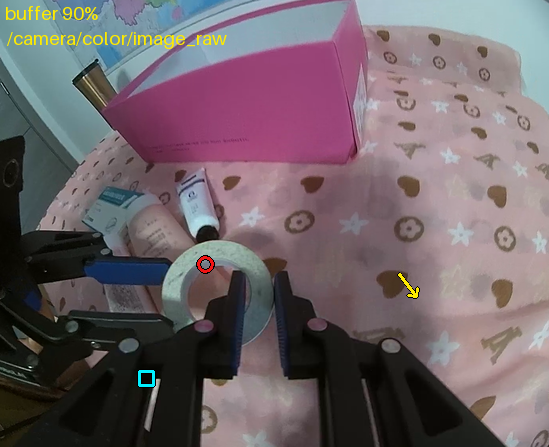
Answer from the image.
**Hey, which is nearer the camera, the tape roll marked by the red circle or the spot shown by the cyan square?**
spot shown by the cyan square

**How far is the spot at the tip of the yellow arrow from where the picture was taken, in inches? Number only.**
4.7

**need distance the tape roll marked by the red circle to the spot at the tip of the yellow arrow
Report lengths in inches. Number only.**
4.7

